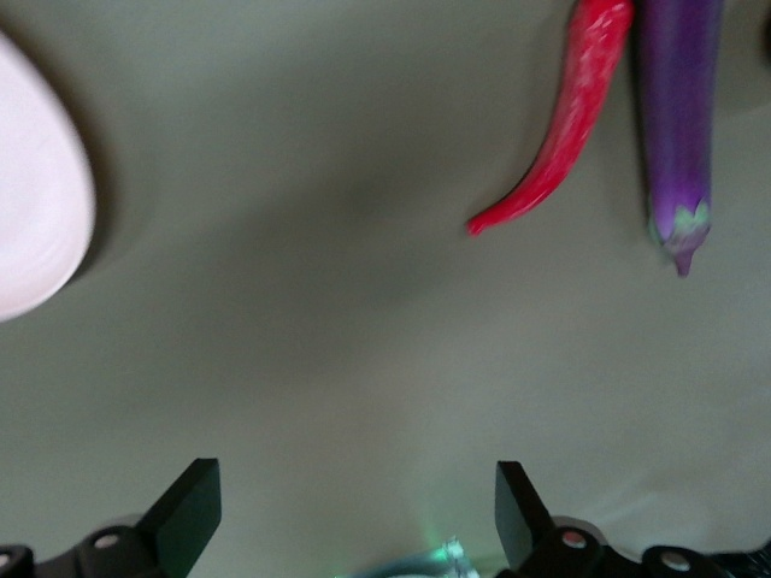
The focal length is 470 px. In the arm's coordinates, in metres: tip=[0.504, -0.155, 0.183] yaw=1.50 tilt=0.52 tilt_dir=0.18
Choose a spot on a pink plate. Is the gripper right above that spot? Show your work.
Pink plate: at (46, 183)
Spot straight below the gripper: (333, 232)
Offset right in the picture ≈ -0.160 m
Offset up in the picture ≈ 0.051 m
Picture right, in the arm's axes = (cos(yaw), sin(yaw)) = (cos(1.50), sin(1.50)) = (0.071, 0.997)
Picture up, in the arm's axes = (-sin(yaw), cos(yaw)) = (-0.997, 0.071)
Move = offset right × picture right + offset up × picture up = -0.160 × (0.071, 0.997) + 0.051 × (-0.997, 0.071) = (-0.062, -0.156) m
Target = tip + move = (0.504, -0.155) + (-0.062, -0.156) = (0.442, -0.311) m
Distance to move = √((-0.062)² + (-0.156)²) = 0.168 m
Lined up (within 0.02 m)? 0.168 ≥ 0.02, so no
